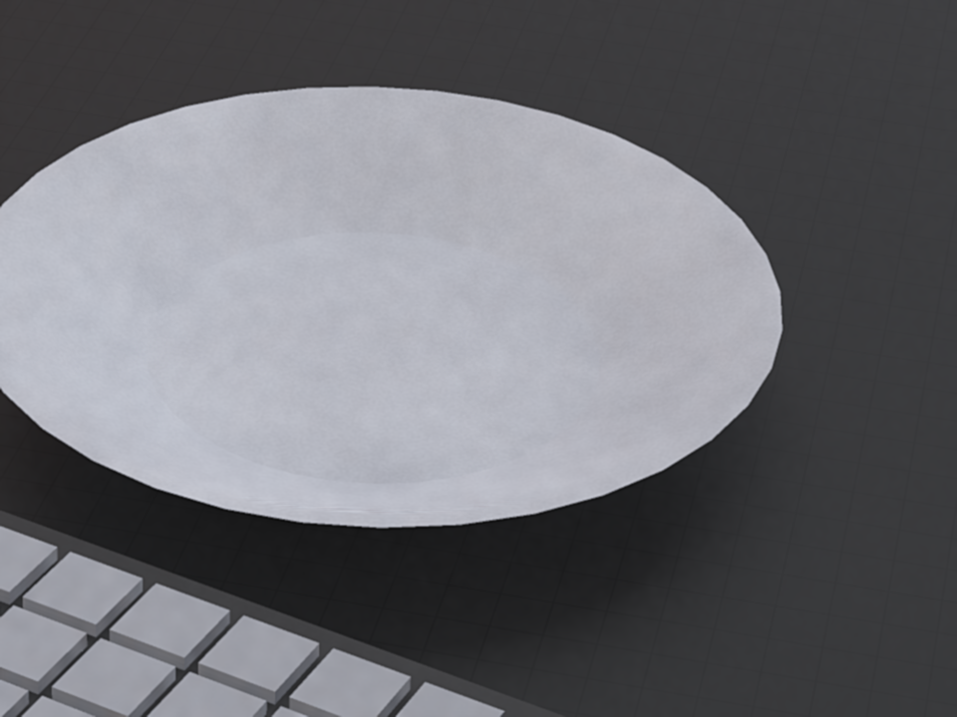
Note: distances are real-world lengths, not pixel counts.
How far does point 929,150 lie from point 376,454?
194 millimetres

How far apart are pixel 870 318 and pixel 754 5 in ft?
0.497

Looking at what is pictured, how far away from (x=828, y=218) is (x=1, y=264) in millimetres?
198

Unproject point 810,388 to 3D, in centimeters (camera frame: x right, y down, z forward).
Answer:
(7.2, 0.7, 69.3)

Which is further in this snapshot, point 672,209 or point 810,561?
point 672,209

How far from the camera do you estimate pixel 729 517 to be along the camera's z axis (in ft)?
2.140

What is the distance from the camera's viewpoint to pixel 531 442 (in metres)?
0.664

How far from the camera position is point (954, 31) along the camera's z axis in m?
0.836

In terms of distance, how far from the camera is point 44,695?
574mm

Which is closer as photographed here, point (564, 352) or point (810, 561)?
point (810, 561)

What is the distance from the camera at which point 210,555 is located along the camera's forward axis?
634 millimetres

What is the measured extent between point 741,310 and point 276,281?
10.5 centimetres

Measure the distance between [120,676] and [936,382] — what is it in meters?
0.211

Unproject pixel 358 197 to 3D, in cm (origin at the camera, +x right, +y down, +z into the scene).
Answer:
(-2.8, -3.7, 73.5)

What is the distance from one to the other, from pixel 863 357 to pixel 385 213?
11.5 cm

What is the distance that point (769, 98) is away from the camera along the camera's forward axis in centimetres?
80.1

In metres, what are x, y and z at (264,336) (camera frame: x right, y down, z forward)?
(-0.046, -0.005, 0.693)

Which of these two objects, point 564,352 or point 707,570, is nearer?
point 707,570

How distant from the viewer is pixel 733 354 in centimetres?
67.0

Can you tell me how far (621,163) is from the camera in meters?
0.731

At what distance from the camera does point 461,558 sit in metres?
0.637
